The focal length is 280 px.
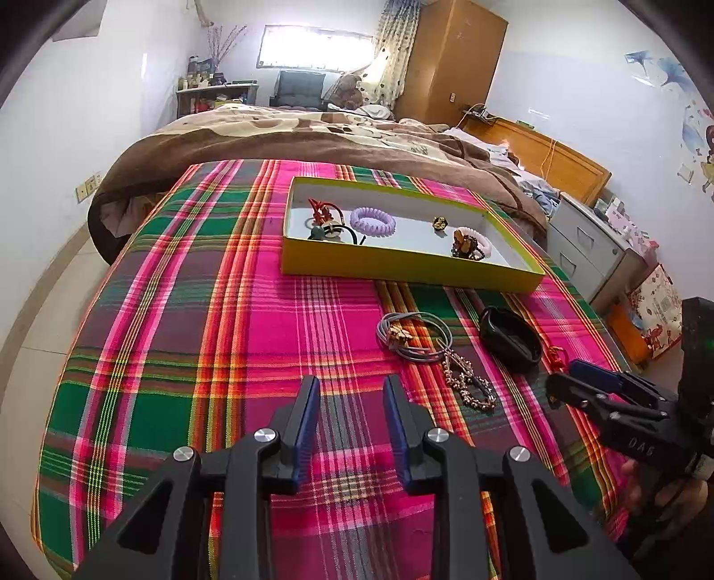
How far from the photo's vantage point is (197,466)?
61 millimetres

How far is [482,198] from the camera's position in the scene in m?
0.509

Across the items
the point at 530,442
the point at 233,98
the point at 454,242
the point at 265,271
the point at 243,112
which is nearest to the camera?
the point at 530,442

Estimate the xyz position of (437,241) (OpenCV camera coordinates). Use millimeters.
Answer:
(97, -82, 302)

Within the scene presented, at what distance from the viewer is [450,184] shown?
0.806 m

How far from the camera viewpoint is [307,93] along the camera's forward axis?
2.022m

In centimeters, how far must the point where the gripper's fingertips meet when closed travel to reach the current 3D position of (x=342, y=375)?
3.2

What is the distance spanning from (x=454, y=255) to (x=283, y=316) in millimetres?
197

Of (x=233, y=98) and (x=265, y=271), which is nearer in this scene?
(x=265, y=271)

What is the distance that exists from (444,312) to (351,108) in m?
2.765

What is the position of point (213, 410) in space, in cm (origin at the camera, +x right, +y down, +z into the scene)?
(-7.5, 5.3, 12.6)

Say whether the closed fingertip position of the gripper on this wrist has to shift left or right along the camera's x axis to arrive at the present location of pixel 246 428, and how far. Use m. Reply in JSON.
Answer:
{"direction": "left", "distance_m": 0.055}

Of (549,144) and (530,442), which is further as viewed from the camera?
(549,144)

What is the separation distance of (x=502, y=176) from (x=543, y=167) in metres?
0.544

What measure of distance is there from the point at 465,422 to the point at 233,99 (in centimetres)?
284.1

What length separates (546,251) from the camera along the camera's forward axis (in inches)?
38.40

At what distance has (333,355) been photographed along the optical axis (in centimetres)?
17.1

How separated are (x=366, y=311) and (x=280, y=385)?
3.39 inches

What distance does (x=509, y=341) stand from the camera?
0.186 meters

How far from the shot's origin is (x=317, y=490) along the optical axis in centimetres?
11.0

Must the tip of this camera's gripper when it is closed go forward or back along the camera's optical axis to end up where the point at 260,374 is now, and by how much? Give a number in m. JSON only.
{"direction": "forward", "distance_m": 0.019}

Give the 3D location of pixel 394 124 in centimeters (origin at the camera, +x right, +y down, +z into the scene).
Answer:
(22.5, -103.5, 124.8)

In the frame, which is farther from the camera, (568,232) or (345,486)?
(568,232)

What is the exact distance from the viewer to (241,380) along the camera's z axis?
144mm

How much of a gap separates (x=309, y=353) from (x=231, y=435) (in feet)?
0.229

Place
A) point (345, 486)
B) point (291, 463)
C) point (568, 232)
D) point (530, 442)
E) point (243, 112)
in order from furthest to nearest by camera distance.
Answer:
point (243, 112) → point (568, 232) → point (530, 442) → point (345, 486) → point (291, 463)

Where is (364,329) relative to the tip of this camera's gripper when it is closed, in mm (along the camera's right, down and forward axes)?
(8, -23, 60)
